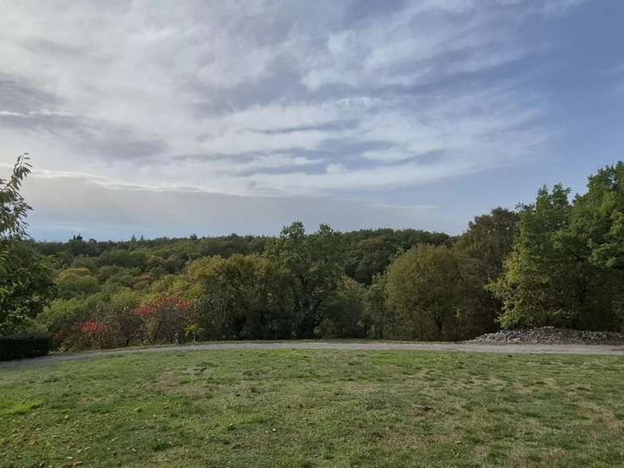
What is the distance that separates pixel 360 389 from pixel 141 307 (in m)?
19.8

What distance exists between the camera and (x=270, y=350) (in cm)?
1684

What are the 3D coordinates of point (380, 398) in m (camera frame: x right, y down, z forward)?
(1.07, 2.61, 8.17)

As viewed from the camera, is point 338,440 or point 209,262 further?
point 209,262

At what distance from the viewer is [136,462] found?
5.23m

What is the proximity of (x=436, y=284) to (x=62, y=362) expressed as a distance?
19.3 metres

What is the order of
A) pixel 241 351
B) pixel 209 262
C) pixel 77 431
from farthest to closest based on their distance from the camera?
pixel 209 262, pixel 241 351, pixel 77 431

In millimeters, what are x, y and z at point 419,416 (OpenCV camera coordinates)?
(1461, 2503, 7092)

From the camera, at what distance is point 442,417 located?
23.0 ft

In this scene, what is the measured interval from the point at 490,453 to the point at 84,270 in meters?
58.1

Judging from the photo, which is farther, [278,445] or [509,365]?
[509,365]

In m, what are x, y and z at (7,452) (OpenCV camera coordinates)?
(-3.53, 2.52, 5.70)

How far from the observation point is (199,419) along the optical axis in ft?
22.7

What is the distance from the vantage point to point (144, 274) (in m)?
51.9

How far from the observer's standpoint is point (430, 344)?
18.8 metres

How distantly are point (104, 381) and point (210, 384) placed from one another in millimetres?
2451

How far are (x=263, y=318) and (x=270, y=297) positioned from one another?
51.0 inches

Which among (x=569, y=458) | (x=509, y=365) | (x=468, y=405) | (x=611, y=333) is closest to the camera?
(x=569, y=458)

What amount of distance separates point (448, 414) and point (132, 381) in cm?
627

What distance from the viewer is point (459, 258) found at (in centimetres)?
2908

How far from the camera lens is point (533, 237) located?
22081mm

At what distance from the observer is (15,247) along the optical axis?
5.04 m
